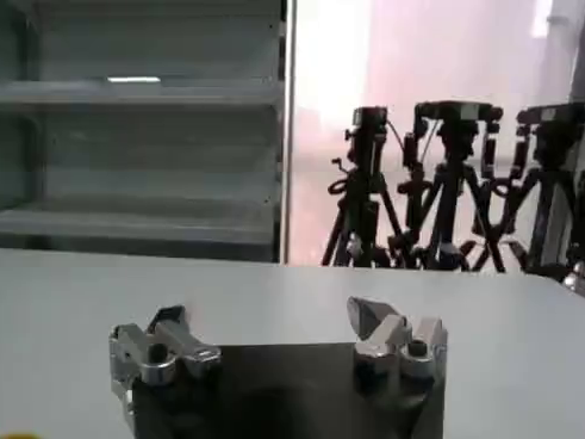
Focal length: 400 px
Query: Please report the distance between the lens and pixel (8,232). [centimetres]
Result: Depth: 106.7 cm.
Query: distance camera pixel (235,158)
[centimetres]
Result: It's about 137.0 cm away.
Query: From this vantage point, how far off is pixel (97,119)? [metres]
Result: Depth: 1.357 m.
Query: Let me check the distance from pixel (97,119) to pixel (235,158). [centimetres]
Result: I get 51.3 cm.
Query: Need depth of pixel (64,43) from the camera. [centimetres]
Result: Depth: 134.2 cm.
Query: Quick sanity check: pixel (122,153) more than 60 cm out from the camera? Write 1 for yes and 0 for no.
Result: 1
